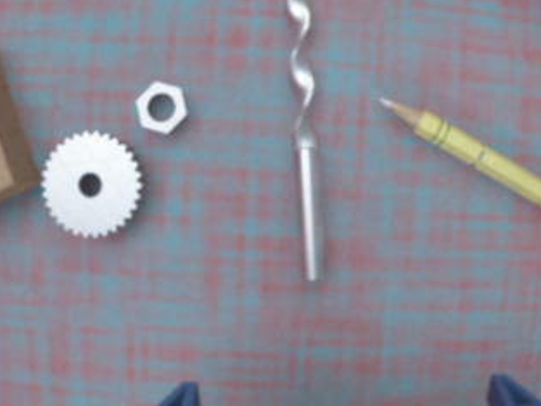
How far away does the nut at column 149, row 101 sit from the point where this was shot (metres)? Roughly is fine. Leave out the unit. 0.20
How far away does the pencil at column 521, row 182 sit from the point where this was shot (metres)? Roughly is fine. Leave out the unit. 0.20
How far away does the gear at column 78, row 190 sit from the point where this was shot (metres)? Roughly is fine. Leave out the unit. 0.19
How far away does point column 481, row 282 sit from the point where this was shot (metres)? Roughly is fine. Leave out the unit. 0.21
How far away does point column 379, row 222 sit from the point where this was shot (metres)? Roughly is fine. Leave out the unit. 0.21
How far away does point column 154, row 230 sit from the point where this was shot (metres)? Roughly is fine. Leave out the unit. 0.21
